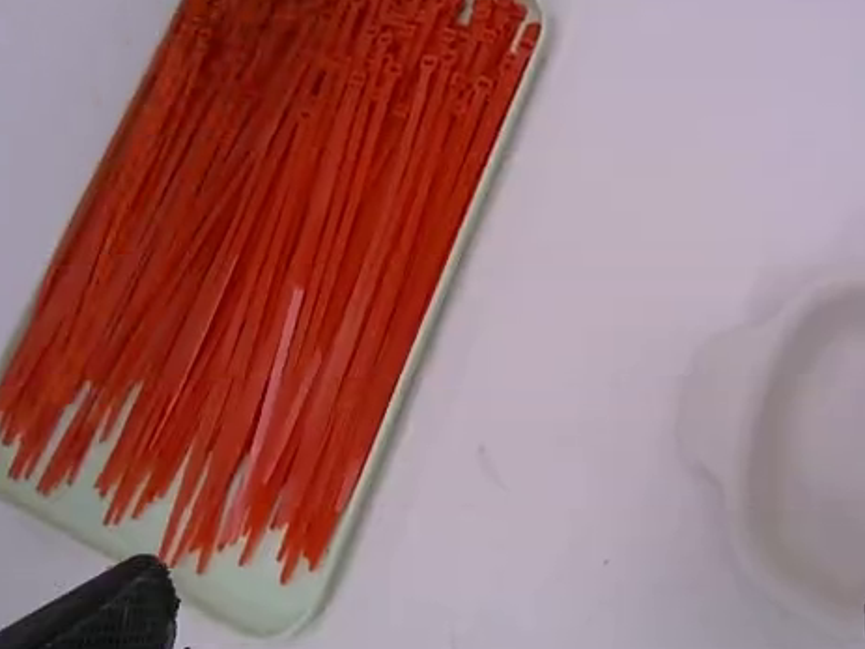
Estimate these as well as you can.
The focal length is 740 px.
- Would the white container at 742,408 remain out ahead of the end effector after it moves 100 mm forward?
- yes
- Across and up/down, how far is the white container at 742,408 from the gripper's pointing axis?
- 87 mm to the right, 85 mm down
